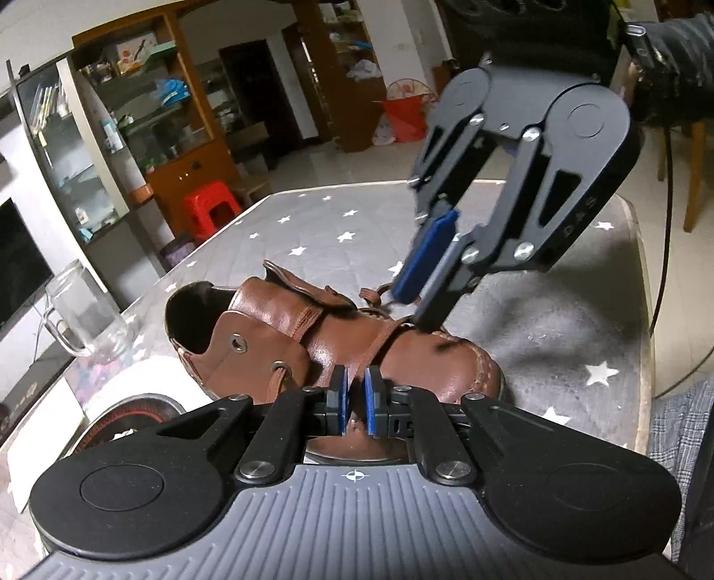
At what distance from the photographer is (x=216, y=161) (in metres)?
2.256

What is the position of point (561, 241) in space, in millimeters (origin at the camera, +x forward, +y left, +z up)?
(114, -82, 21)

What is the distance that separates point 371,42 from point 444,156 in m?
4.253

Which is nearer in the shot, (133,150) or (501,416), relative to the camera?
(501,416)

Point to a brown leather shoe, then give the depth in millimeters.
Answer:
(286, 330), 177 millimeters

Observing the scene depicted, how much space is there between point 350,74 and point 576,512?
4.176 m

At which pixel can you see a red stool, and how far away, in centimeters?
(210,210), 201.8 centimeters

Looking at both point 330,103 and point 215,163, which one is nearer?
point 215,163

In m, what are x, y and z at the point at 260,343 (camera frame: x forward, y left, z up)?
(0.165, 0.048, -0.026)

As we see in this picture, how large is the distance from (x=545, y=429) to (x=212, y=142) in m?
2.700

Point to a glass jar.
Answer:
(85, 312)

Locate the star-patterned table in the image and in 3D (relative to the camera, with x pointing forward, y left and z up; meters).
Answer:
(558,339), at (0.198, -0.140, -0.033)

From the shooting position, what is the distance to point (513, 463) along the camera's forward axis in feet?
0.184

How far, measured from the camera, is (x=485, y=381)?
0.149 metres

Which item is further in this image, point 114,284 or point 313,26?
point 313,26

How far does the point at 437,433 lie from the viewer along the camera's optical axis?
0.251 feet

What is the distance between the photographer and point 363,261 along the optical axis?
0.356 meters

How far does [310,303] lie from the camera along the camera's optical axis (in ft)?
0.614

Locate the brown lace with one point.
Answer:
[377, 346]

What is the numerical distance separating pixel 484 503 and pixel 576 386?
0.166 m

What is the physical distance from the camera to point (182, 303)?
0.241 metres

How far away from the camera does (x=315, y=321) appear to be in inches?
7.09
